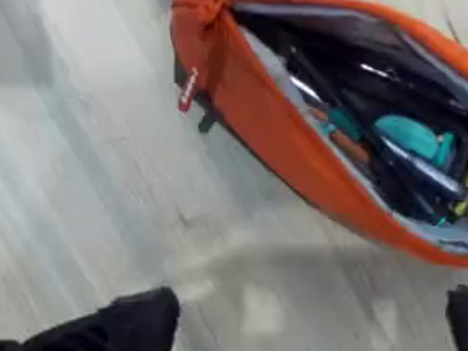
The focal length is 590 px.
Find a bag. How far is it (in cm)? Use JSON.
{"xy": [355, 98], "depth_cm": 35.4}
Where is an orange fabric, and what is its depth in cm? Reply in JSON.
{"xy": [216, 59], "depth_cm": 31.1}
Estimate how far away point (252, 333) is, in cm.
39.1
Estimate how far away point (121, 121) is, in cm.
37.5
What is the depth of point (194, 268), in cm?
38.5
